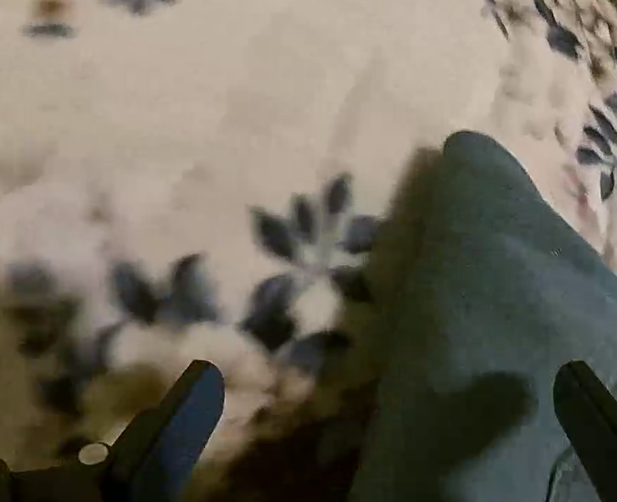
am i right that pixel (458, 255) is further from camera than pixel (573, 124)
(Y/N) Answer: N.
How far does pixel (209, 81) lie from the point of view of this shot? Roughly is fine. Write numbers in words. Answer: Sixteen centimetres.
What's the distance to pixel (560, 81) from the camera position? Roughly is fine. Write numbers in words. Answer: Twenty-two centimetres.
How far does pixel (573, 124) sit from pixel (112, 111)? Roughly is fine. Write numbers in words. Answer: Twenty-four centimetres.
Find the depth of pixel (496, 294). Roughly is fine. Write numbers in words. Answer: Thirteen centimetres.
